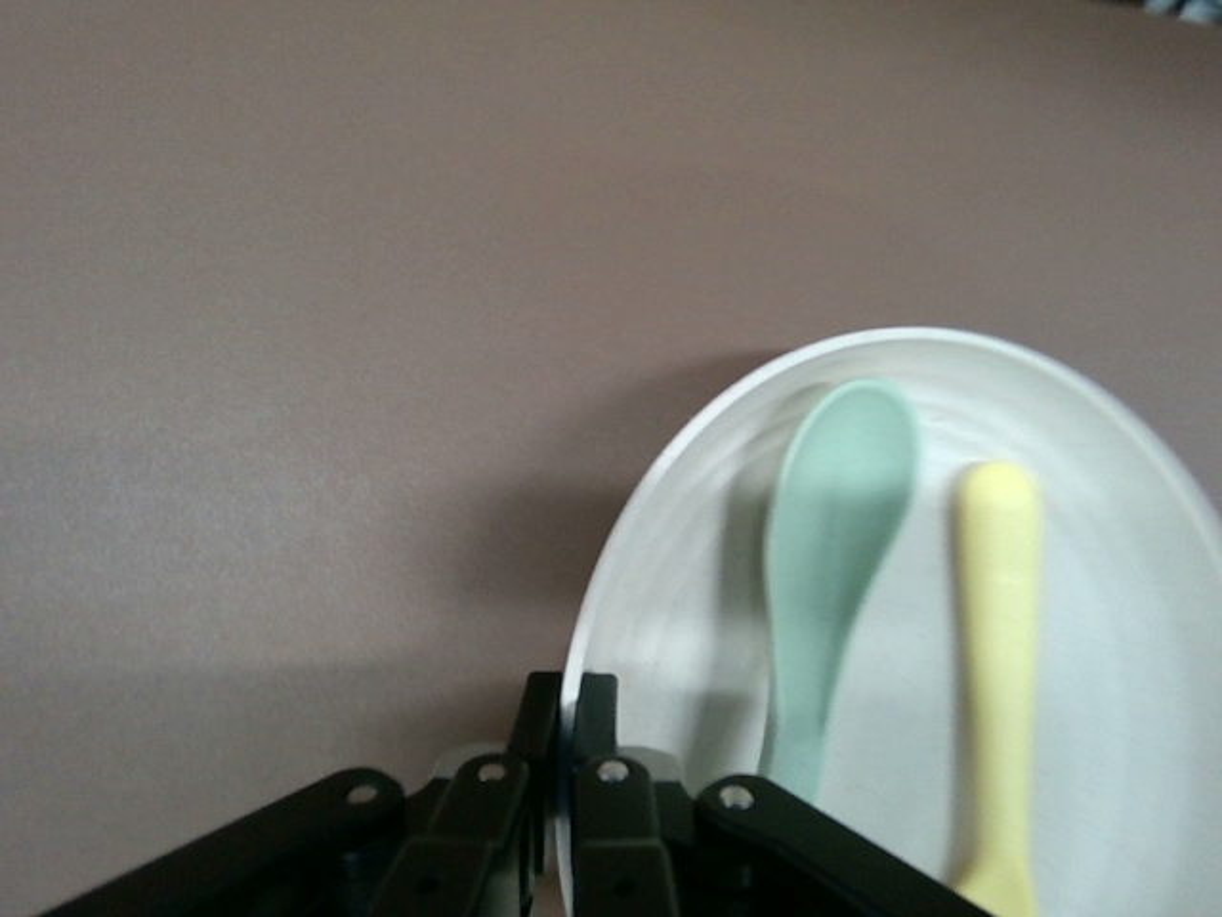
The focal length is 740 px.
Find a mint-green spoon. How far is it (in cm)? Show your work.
Location: (842, 495)
Endpoints: (766, 731), (879, 380)
Size in the image = sqrt((879 - 766)**2 + (731 - 380)**2) = 369 px
Actual size ~ 9.2 cm
Distance = focal length * actual size / size in the image = 740 * 9.2 / 369 = 18.4 cm
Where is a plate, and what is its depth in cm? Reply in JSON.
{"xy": [1127, 807], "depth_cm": 19.9}
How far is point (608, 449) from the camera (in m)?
0.203
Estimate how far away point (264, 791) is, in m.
0.183
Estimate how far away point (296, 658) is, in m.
0.187
